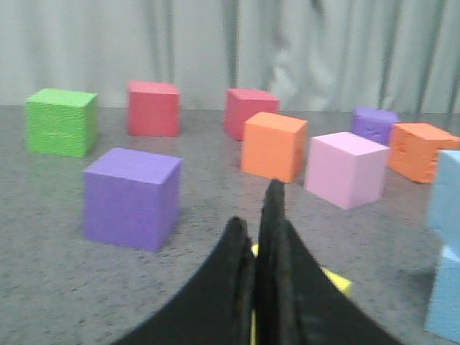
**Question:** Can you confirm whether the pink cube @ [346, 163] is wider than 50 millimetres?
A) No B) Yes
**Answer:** B) Yes

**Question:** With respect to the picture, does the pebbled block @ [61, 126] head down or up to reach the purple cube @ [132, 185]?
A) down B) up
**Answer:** A) down

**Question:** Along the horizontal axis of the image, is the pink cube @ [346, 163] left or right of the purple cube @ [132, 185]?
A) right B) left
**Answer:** A) right

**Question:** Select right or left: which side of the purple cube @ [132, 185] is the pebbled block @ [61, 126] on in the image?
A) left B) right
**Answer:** A) left

